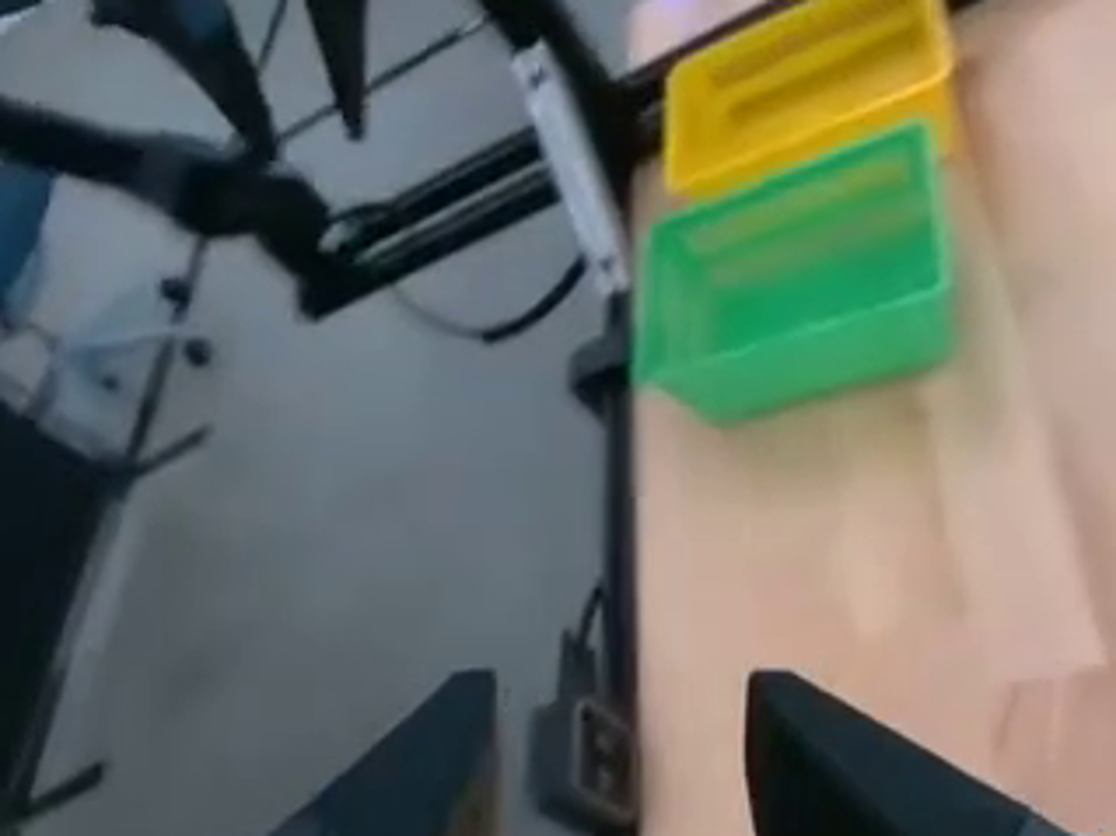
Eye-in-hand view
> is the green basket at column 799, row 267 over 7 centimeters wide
Yes.
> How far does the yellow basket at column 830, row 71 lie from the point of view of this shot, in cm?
64.3 centimeters.
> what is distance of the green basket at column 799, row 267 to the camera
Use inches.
23.8 inches.
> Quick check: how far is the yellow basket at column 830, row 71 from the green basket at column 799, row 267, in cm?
13.0 centimeters.
